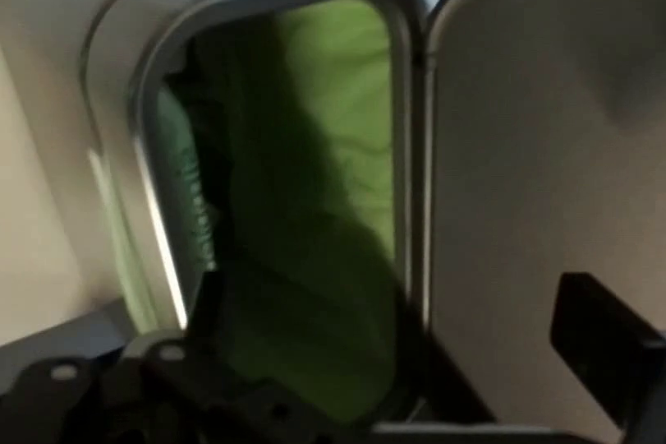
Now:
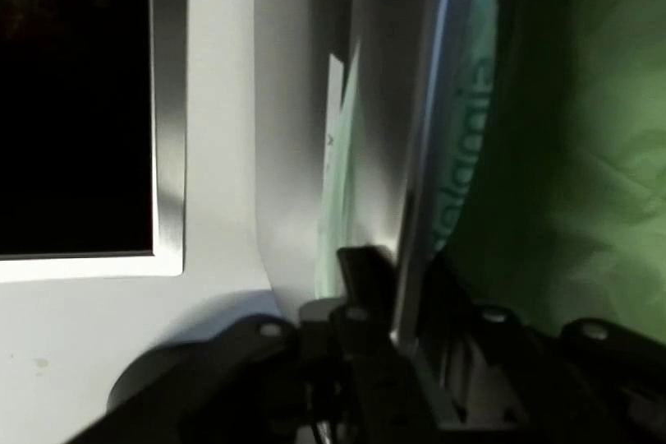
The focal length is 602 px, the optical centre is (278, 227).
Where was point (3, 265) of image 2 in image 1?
out of view
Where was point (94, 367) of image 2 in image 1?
out of view
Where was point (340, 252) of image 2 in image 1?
moved
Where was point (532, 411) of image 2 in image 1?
on the gripper
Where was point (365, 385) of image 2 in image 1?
on the gripper
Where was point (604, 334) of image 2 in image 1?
on the gripper
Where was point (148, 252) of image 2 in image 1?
out of view
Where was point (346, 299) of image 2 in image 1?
on the gripper
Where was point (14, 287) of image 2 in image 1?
out of view
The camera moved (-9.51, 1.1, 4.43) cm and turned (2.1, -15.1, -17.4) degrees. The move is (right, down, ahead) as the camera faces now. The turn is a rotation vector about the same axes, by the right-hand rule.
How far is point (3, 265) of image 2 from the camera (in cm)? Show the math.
Match in image 1: out of view, so can't triangulate
Depth by eye ≈ 35.3 cm
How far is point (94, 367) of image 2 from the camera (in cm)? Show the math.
Match in image 1: out of view, so can't triangulate
Depth by eye ≈ 40.3 cm
